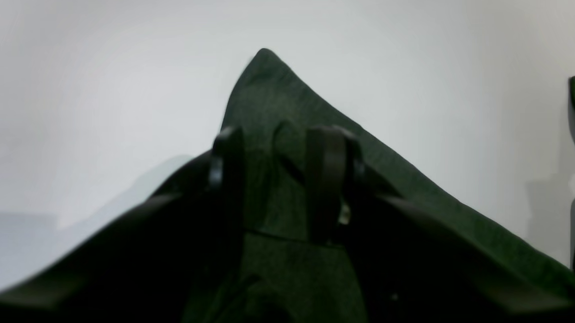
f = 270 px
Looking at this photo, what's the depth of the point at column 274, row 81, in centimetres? 16.5 cm.
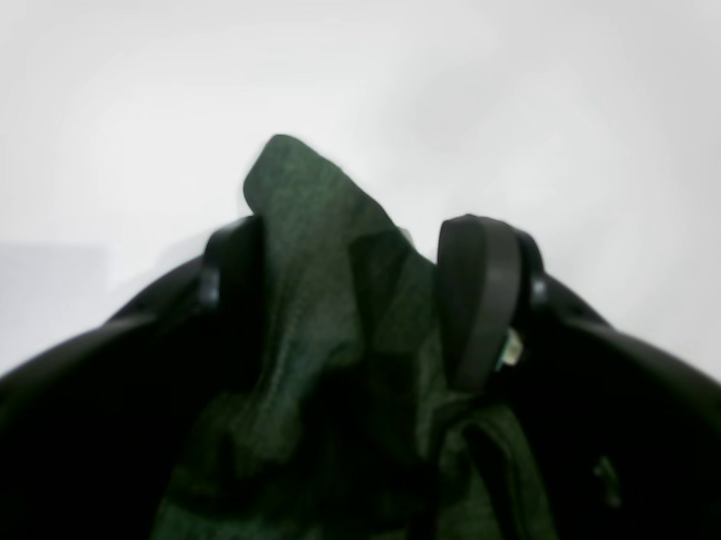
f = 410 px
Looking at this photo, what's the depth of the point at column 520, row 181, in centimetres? 13.3 cm.
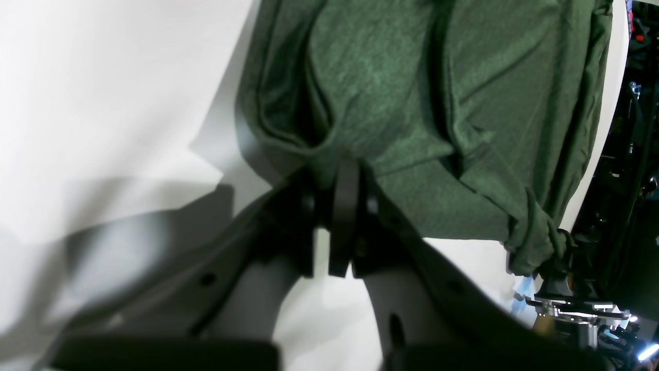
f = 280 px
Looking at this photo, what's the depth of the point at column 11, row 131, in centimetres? 8.4 cm.
